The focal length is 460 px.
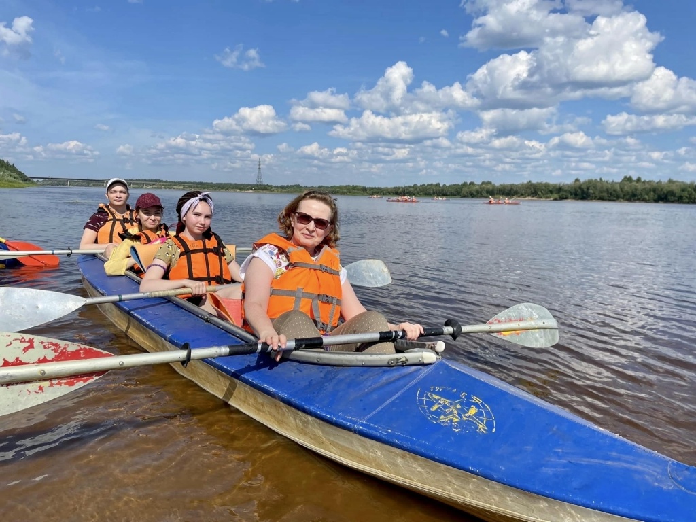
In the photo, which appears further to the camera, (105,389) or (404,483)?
(105,389)

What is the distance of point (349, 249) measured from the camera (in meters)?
14.6

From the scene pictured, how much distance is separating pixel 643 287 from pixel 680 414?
6.58 meters

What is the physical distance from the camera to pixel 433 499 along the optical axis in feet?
8.57

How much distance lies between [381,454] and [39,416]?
110 inches

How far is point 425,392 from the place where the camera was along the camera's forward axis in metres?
2.64

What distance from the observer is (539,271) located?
36.7 feet

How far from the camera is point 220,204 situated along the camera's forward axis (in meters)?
46.3

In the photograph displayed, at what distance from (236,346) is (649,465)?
2290 millimetres

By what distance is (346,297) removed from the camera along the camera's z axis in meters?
3.68

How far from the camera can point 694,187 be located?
70.2 metres

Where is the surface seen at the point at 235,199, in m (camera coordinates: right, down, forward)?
(-15.77, -8.63, 63.84)

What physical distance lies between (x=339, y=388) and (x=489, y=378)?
3.10 feet

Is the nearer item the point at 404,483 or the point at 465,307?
the point at 404,483

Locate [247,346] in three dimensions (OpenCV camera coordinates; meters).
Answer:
(-0.63, 0.54, 2.86)

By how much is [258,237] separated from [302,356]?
47.3 ft

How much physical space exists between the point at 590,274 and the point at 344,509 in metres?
10.4

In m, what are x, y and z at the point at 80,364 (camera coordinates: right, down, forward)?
(-1.51, 0.58, 2.56)

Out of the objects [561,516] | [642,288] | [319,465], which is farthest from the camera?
[642,288]

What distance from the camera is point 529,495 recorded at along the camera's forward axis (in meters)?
2.03

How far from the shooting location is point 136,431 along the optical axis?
334 centimetres

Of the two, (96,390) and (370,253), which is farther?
(370,253)

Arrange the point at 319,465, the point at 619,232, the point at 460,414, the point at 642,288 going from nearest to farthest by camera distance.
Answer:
the point at 460,414 → the point at 319,465 → the point at 642,288 → the point at 619,232
